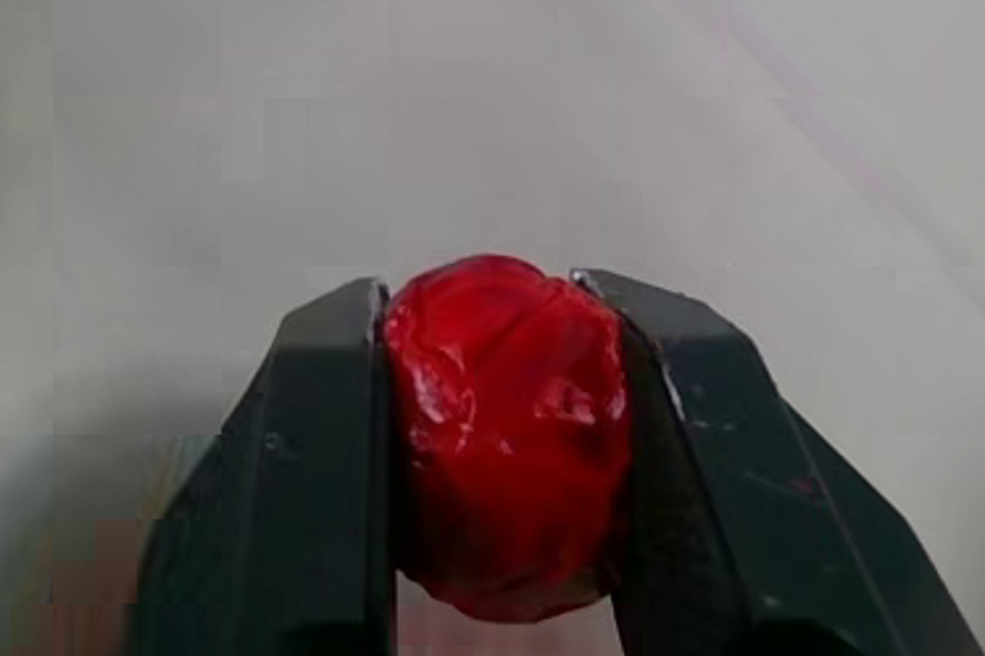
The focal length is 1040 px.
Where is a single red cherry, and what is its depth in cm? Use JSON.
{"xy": [509, 430], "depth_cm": 7.3}
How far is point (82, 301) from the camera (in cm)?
23.7
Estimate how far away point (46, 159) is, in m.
0.249
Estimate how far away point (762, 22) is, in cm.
29.8
